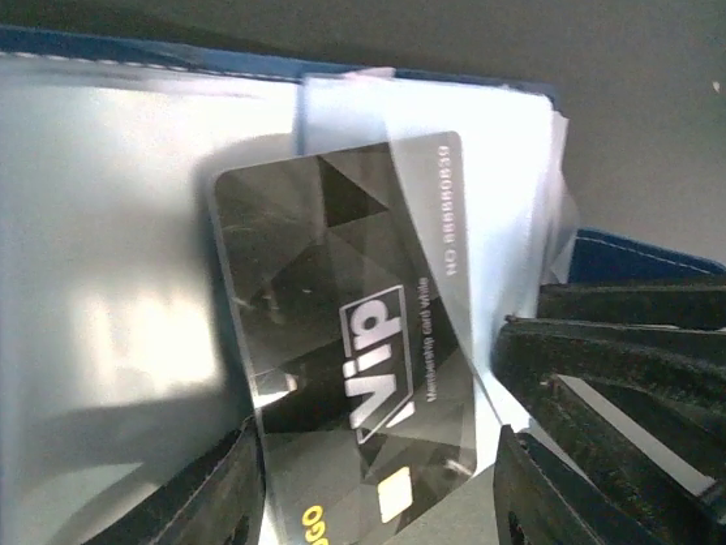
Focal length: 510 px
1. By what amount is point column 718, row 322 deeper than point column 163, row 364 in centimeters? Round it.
3 cm
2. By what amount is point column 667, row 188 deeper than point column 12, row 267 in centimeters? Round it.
13 cm
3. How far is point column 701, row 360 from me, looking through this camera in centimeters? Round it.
9 cm
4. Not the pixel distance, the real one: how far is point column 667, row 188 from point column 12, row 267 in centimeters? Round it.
22 cm
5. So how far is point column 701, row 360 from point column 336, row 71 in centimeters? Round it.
9 cm
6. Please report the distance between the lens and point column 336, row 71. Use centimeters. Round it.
10 cm
